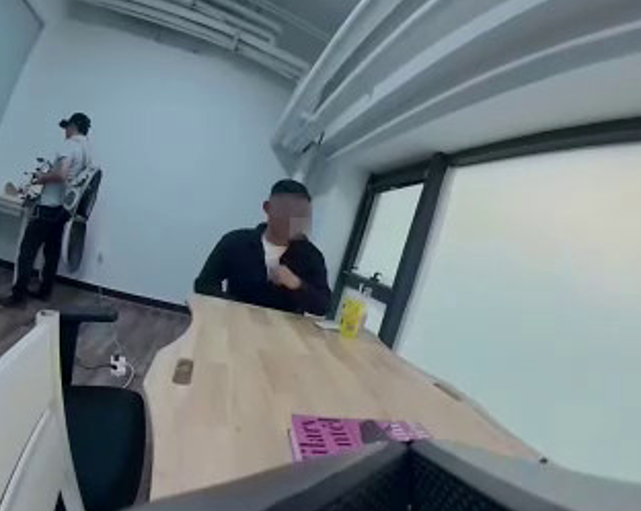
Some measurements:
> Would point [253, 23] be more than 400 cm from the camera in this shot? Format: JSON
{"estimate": false}
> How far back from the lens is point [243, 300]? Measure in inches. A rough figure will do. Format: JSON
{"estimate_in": 55}
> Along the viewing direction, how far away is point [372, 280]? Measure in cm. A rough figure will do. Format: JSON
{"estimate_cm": 205}
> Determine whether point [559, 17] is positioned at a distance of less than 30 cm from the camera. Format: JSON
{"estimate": false}
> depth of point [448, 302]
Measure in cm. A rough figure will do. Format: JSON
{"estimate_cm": 137}
